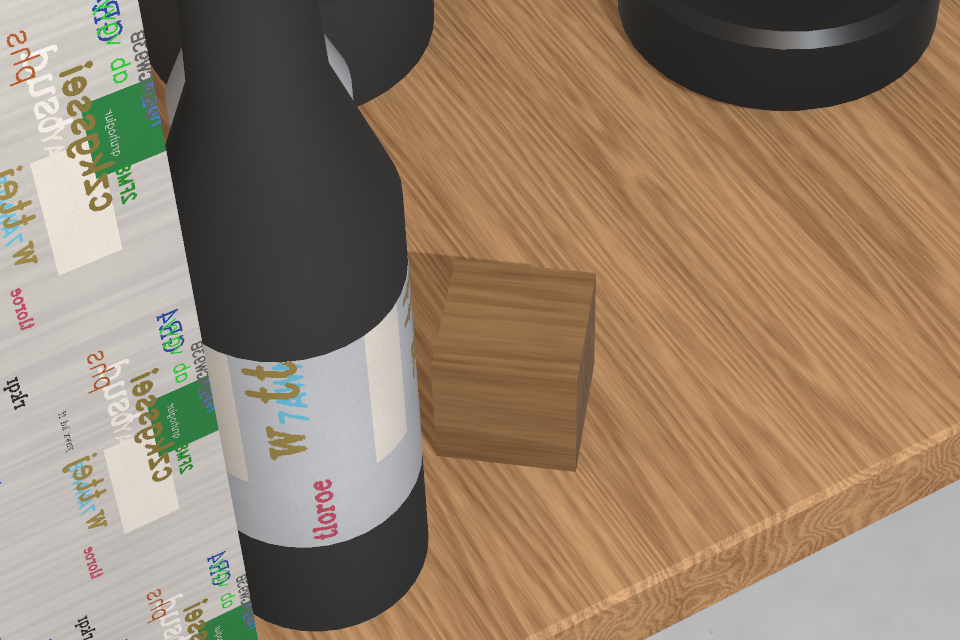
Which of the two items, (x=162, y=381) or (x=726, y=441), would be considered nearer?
(x=162, y=381)

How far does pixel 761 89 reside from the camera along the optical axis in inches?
28.20

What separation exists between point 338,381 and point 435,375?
9.0 centimetres

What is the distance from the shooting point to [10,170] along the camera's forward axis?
39.2cm

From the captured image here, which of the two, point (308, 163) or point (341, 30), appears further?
point (341, 30)

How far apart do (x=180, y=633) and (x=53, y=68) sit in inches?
7.05

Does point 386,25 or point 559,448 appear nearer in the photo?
point 559,448

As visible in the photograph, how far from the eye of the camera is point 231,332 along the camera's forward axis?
0.506 meters

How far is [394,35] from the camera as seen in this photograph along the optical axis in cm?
72.5

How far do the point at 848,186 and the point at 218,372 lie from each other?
0.863 ft

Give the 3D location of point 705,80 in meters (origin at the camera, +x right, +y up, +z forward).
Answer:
(0.074, 0.079, 0.722)

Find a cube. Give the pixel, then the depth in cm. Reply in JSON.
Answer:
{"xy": [514, 364], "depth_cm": 60.6}

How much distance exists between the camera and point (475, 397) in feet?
2.014

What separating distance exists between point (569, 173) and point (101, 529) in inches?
10.92

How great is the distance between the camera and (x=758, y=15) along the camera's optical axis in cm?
70.7

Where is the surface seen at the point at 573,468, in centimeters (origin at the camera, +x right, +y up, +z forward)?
(2.7, -4.3, 63.1)

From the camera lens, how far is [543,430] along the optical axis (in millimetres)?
620

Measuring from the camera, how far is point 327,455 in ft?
1.776
